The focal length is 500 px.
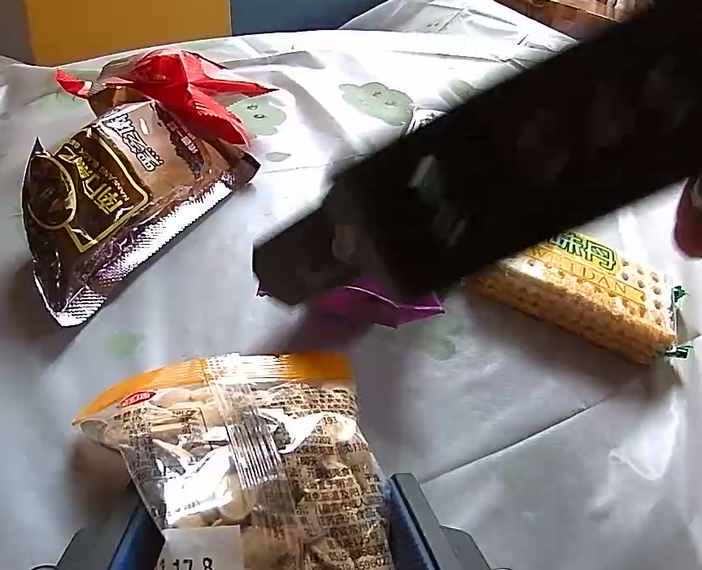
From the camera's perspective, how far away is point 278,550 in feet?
0.278

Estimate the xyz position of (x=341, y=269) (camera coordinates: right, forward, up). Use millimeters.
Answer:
(-2, 111, 3)

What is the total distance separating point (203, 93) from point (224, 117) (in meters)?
0.032

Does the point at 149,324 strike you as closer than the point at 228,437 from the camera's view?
No

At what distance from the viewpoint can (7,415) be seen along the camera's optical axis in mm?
122

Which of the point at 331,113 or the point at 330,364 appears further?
the point at 331,113

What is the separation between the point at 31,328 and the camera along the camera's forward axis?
0.148 meters

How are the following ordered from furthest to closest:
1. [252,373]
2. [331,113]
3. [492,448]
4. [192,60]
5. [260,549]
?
[331,113], [192,60], [492,448], [252,373], [260,549]

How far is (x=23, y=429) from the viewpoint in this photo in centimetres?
11.9

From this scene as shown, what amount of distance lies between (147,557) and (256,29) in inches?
38.29

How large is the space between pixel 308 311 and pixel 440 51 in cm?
37.2

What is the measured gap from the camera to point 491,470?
134mm

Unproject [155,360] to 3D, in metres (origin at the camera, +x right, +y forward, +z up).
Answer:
(-0.060, 0.146, -0.023)

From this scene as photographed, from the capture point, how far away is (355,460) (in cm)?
10.5

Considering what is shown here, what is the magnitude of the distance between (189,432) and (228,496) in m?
0.017

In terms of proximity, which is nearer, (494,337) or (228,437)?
(228,437)

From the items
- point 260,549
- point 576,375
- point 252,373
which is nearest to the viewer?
point 260,549

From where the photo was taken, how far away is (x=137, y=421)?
100 mm

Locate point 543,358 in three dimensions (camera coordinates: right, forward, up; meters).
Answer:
(0.070, 0.169, -0.024)

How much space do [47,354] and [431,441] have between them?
125mm

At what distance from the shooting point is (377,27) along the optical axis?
87.1cm

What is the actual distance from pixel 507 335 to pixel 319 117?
18.3 cm

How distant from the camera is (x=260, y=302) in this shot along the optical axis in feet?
0.561
